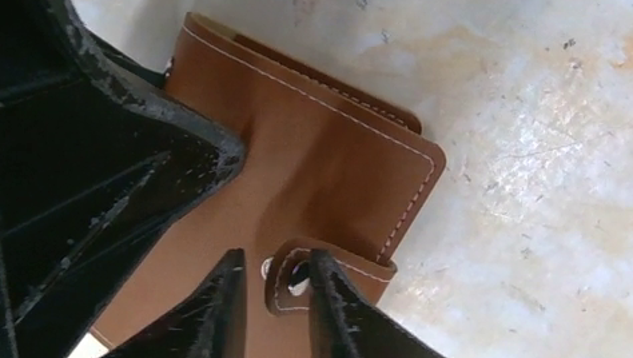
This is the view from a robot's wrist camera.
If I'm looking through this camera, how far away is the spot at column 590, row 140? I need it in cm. 16 centimetres
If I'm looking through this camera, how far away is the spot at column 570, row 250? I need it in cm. 17 centimetres
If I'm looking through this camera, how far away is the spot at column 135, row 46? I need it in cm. 17 centimetres
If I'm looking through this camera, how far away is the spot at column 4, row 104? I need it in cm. 7 centimetres
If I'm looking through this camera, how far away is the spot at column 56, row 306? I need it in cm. 11 centimetres
